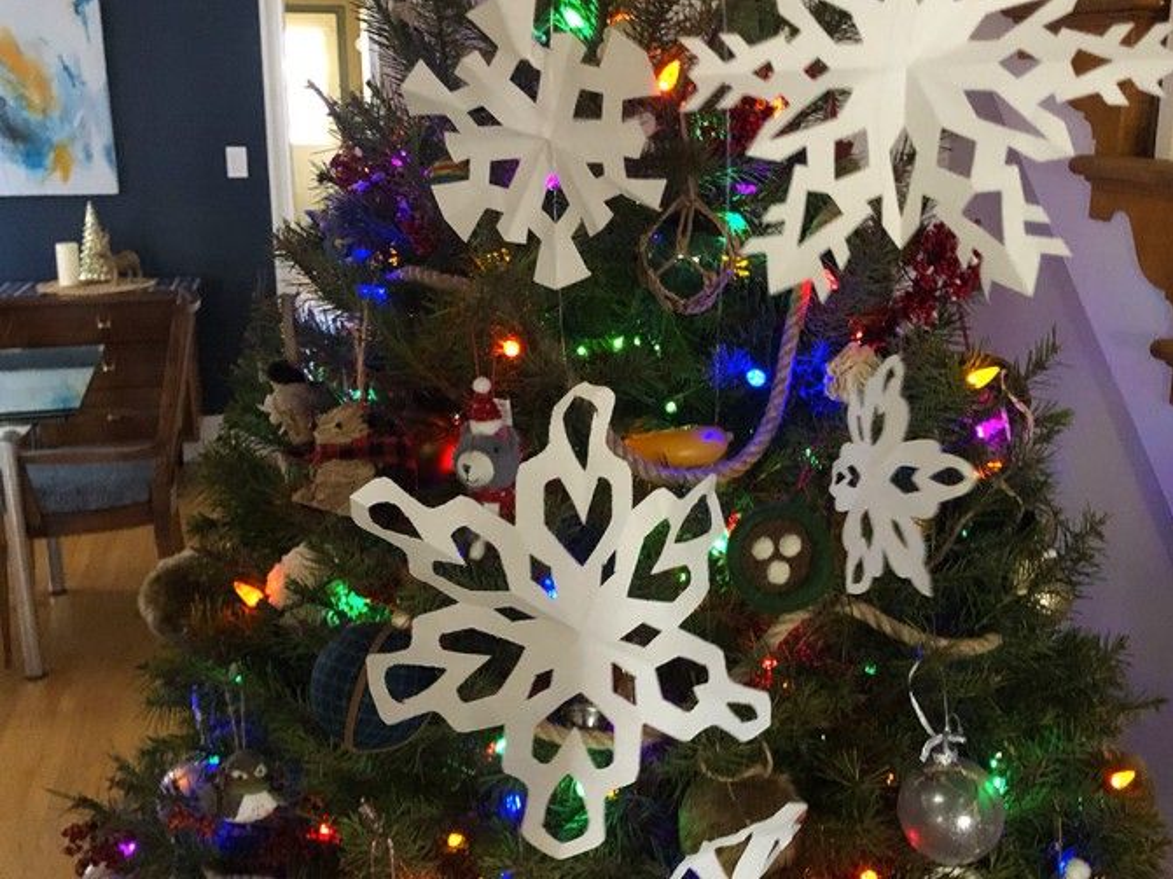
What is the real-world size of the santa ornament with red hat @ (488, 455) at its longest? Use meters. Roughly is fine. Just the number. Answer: 0.09
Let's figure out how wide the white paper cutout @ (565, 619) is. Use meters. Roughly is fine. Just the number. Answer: 0.17
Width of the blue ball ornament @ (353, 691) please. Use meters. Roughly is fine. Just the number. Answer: 0.07
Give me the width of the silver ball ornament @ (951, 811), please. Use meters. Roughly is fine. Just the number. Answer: 0.06
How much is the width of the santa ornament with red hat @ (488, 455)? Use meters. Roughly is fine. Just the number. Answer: 0.03
